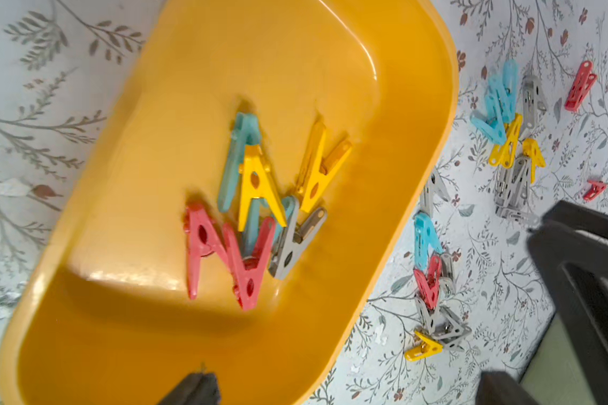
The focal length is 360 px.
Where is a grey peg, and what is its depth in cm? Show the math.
Pixel: (297, 236)
Opposite edges: (270, 272), (316, 208)
Span in the image = √((316 − 270)² + (272 − 208)²) = 79 px
Actual span ≈ 5.2 cm
Depth = focal length × actual span / span in the image = 360 × 5.2 / 79 = 23.7 cm
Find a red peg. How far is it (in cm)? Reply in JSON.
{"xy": [204, 241], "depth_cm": 20.6}
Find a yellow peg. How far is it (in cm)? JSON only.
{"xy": [258, 181], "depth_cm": 20.5}
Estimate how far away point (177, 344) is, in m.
0.214
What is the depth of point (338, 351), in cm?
22.8
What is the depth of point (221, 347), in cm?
23.3
